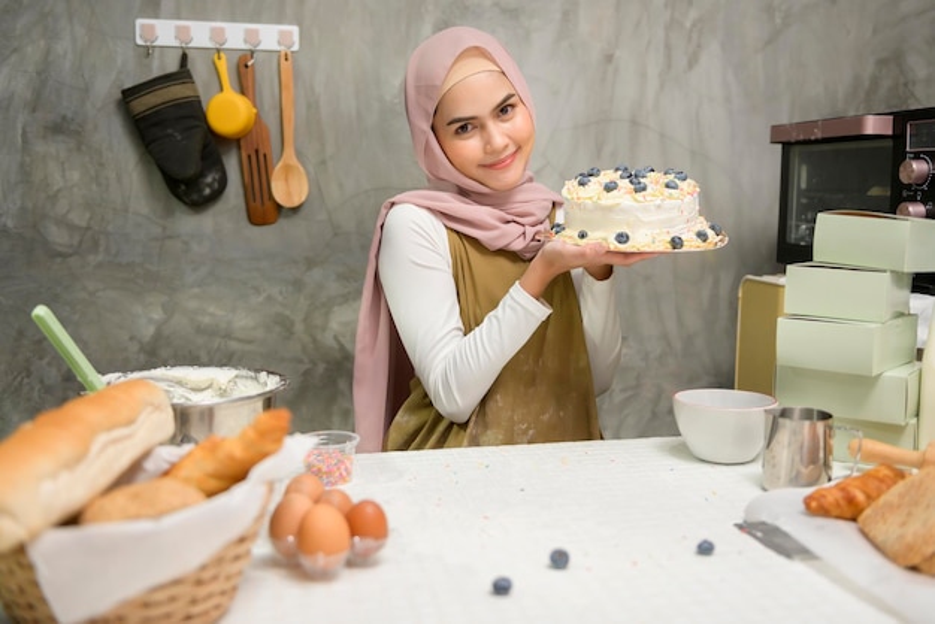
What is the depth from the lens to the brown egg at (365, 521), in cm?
89.1
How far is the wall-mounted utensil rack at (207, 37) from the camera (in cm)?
218.0
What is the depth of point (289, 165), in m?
2.25
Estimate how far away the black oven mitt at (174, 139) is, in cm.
213.5
